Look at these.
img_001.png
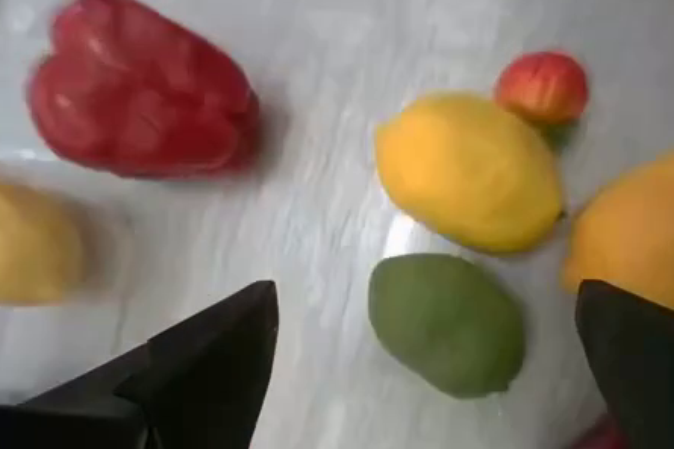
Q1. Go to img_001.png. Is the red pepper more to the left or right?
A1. left

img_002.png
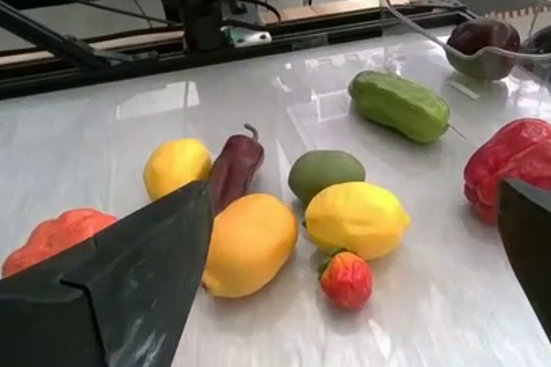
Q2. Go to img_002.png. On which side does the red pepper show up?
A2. right

